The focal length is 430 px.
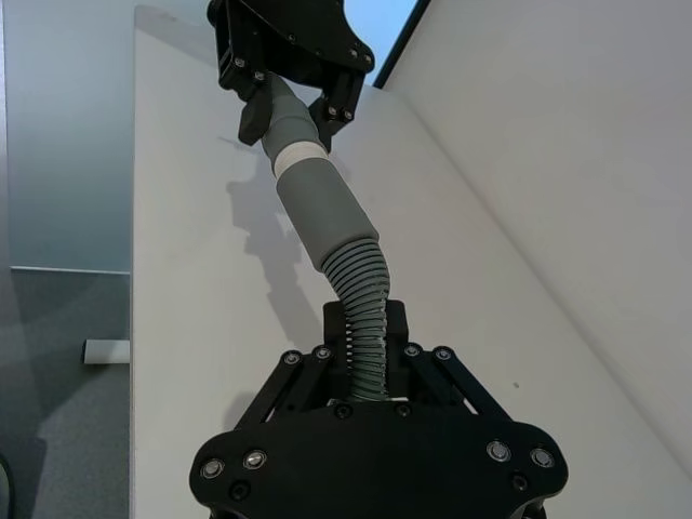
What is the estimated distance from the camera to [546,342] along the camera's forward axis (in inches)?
17.52

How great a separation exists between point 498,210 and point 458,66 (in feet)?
0.986

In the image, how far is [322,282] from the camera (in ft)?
1.213

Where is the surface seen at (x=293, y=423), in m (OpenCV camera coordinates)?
(-0.015, 0.044, 0.113)

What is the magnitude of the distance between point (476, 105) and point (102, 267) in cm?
105.1

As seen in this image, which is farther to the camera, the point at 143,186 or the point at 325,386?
the point at 143,186

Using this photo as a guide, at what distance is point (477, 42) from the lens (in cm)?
70.8

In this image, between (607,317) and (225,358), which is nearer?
(225,358)

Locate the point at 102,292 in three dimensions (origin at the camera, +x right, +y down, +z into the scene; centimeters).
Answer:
(-66.1, 8.9, 113.4)

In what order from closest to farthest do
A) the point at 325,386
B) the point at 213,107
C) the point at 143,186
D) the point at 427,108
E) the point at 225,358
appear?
the point at 325,386
the point at 225,358
the point at 143,186
the point at 213,107
the point at 427,108

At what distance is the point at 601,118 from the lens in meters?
0.494

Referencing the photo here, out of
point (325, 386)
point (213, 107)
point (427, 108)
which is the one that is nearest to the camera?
point (325, 386)

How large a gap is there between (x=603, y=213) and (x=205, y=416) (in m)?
0.463

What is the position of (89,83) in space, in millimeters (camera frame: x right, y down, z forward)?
(-489, -332, 794)

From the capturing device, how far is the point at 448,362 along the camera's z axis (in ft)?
0.476

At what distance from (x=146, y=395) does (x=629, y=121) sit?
21.07 inches

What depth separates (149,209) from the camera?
0.361m

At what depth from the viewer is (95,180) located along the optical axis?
37.56 inches

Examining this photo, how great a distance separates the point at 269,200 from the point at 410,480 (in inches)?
13.88

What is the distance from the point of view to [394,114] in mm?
717

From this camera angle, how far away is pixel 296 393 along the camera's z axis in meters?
0.138

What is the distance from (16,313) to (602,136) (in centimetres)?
123.8
